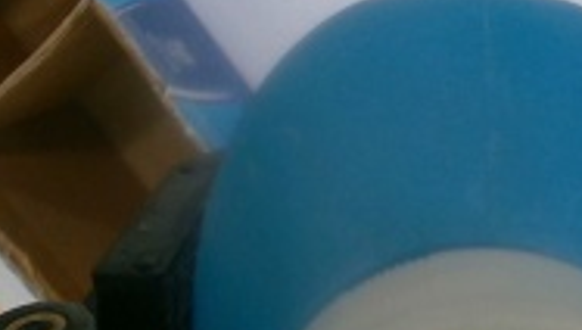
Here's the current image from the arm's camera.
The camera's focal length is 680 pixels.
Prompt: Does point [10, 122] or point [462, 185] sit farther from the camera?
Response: point [10, 122]

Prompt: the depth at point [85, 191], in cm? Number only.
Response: 37.6

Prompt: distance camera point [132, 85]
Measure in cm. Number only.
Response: 43.6

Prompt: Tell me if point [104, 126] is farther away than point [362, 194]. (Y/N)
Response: Y

